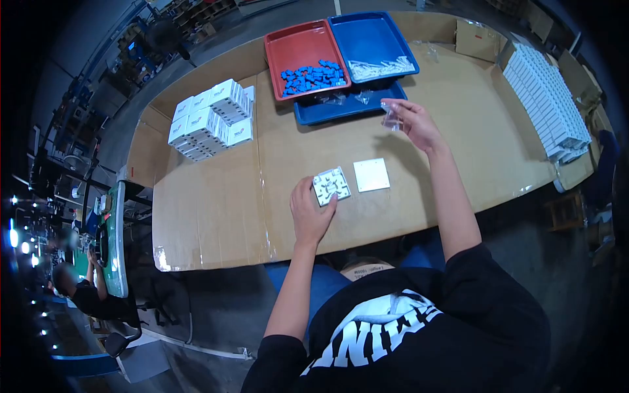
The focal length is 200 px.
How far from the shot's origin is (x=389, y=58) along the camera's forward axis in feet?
1.752

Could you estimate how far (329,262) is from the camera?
3.544 feet

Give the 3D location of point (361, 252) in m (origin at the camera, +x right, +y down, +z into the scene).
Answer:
(0.249, 0.302, 1.170)

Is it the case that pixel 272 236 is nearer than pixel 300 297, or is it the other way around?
pixel 300 297

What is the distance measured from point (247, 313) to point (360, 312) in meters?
1.108

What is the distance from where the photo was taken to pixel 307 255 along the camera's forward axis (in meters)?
0.465

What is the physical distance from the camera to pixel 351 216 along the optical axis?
53.0 cm

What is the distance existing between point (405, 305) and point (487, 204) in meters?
0.390

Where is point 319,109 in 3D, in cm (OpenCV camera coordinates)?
(-0.1, -30.0, 60.5)

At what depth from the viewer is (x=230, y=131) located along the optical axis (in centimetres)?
64.2

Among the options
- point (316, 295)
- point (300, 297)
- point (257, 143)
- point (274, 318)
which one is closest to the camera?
point (274, 318)

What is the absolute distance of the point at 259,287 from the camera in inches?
45.66

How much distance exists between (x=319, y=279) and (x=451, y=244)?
37.9 centimetres

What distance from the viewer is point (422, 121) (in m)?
0.357

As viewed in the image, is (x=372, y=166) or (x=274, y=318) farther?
(x=372, y=166)

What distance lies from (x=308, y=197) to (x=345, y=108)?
322 mm

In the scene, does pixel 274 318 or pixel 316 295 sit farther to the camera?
pixel 316 295

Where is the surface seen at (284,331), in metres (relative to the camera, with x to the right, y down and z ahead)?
(-0.075, 0.274, 0.358)

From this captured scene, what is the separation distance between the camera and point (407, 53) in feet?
1.664

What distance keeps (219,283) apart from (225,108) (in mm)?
1150

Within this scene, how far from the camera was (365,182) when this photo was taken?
535 mm

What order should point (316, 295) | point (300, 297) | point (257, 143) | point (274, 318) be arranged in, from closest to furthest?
point (274, 318)
point (300, 297)
point (316, 295)
point (257, 143)

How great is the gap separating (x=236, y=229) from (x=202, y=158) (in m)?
0.316
